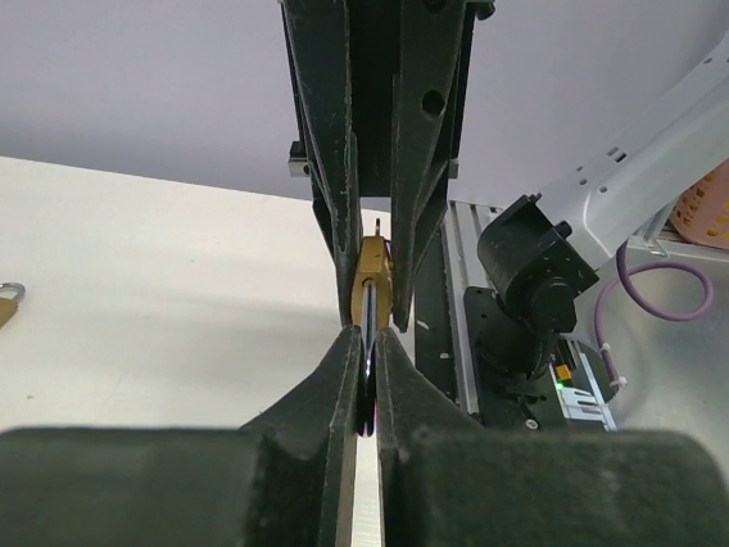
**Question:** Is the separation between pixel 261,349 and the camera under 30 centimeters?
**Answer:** No

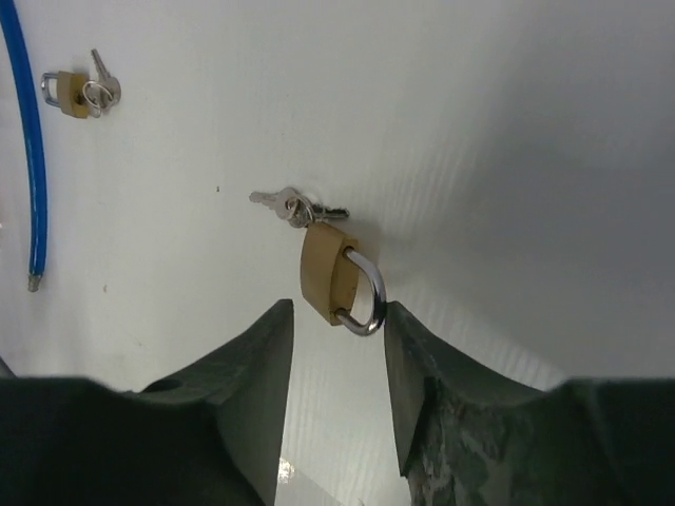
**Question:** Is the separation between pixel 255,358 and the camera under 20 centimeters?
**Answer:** Yes

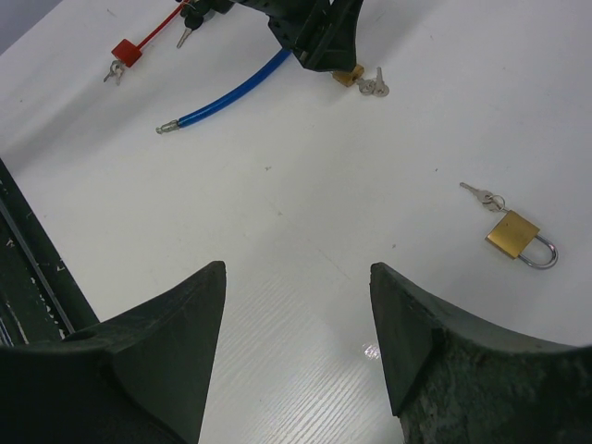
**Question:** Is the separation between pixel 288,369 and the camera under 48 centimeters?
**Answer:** Yes

